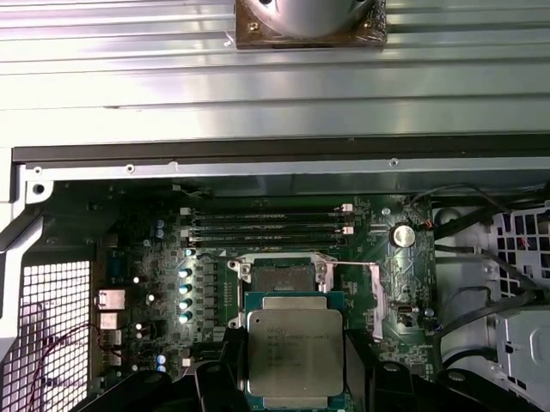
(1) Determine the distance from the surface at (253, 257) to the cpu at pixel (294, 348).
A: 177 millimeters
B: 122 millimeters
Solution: A: 177 millimeters
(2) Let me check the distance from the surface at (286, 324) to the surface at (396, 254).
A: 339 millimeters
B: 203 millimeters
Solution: B: 203 millimeters
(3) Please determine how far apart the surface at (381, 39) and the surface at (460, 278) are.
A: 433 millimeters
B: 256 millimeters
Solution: B: 256 millimeters
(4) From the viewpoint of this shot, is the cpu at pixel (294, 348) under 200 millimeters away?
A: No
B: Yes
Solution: B: Yes
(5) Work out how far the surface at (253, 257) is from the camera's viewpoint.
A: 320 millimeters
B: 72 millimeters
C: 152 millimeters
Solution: A: 320 millimeters
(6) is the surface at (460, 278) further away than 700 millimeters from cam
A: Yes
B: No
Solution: B: No
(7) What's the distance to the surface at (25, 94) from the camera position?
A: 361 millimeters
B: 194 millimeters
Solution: A: 361 millimeters
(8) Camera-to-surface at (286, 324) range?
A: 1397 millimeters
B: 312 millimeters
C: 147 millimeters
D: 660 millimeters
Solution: C: 147 millimeters
